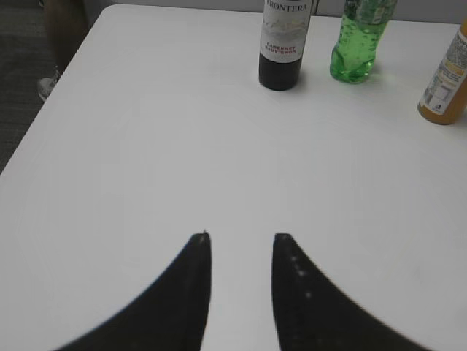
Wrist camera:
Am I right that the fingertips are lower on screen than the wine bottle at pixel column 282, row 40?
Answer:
Yes.
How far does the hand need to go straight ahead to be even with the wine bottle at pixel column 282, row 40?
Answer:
The wine bottle at pixel column 282, row 40: 39.4 cm.
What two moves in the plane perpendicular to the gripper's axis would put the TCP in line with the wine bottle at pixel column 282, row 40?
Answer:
You'd move 5.7 cm to the right and 6.1 cm up.
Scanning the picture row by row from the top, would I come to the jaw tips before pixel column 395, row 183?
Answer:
No.
